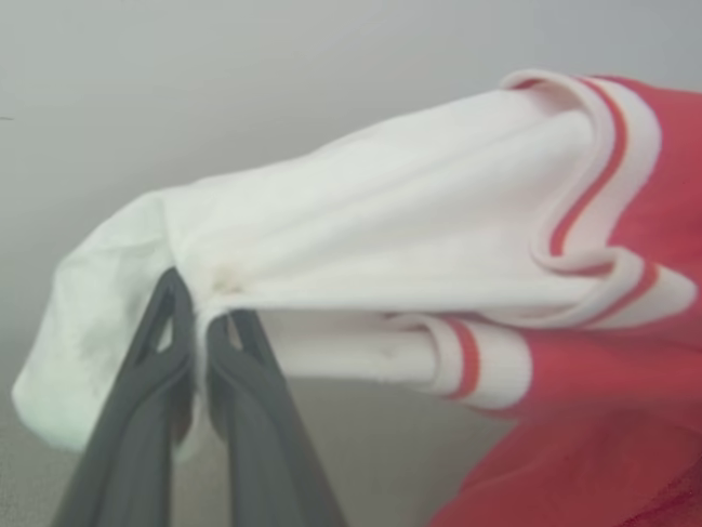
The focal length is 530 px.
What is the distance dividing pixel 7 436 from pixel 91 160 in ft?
0.753

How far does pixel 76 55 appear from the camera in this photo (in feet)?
1.183

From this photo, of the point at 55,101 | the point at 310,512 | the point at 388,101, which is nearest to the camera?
the point at 310,512

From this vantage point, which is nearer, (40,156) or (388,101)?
(40,156)

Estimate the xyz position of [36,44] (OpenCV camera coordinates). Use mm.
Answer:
(-230, -164, 345)

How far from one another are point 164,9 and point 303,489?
0.394 metres

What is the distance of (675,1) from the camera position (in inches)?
20.35

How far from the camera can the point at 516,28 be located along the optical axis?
48.0cm

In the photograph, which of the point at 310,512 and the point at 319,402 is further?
the point at 319,402

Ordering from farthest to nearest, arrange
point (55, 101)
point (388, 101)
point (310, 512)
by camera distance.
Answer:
point (388, 101)
point (55, 101)
point (310, 512)

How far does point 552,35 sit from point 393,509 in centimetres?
40.5

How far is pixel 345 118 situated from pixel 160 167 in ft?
0.554

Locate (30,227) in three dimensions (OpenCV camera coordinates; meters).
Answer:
(-0.289, -0.032, 0.432)

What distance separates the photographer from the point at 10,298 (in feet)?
1.538

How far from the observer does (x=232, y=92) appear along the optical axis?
42.4 cm

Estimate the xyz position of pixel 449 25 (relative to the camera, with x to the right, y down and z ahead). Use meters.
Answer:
(0.079, -0.196, 0.456)

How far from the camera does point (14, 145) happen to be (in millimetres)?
383

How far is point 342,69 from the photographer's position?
0.446 metres

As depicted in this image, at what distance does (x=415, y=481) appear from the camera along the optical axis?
368 mm

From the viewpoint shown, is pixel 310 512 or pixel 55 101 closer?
pixel 310 512

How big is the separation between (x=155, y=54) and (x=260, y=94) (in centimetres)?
9.3

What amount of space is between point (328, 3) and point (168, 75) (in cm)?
13.6

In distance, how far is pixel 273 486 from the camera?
62 mm
